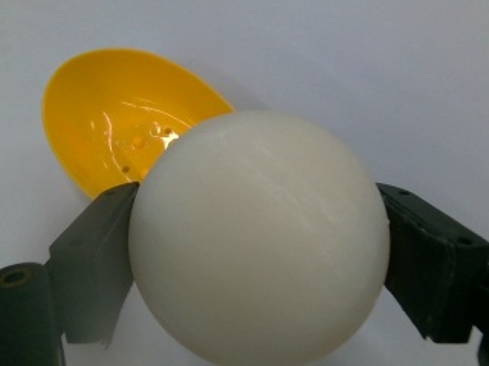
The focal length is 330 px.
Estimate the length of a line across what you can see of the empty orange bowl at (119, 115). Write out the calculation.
Real span ≈ 7.5 cm
Edges: (57, 156), (176, 64)
Apparent span = √((176 - 57)² + (156 - 64)²) = 150 px
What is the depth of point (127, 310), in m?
0.181
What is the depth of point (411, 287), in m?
0.075
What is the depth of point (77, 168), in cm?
16.2
